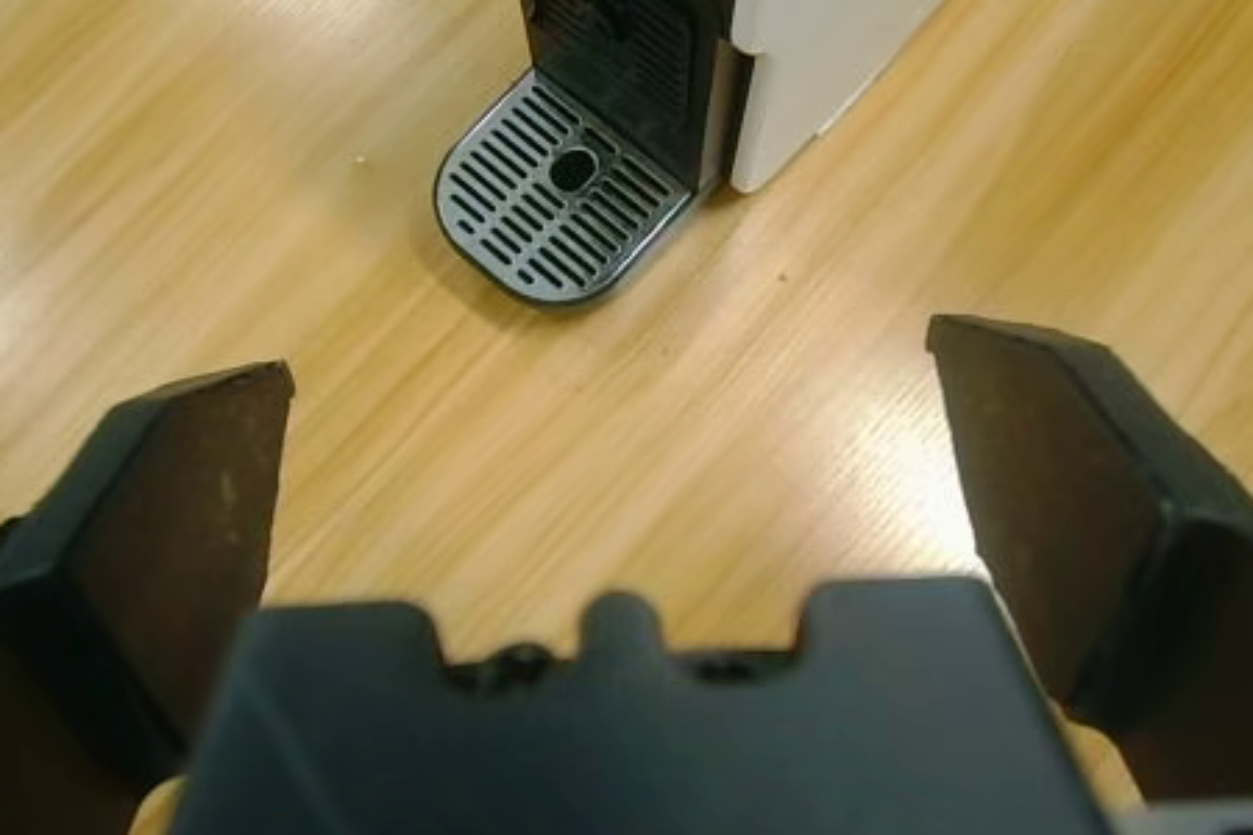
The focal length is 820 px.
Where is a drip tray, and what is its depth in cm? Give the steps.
Position in the image: (547, 199)
Edge pixels: (470, 133), (630, 267)
Span in the image = √((630 − 470)² + (267 − 133)²) = 209 px
Actual span ≈ 8.3 cm
Depth = focal length × actual span ÷ span in the image = 820 × 8.3 ÷ 209 = 32.6 cm
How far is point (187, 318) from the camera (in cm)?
33.3
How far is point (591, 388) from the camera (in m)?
0.323
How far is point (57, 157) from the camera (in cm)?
35.0
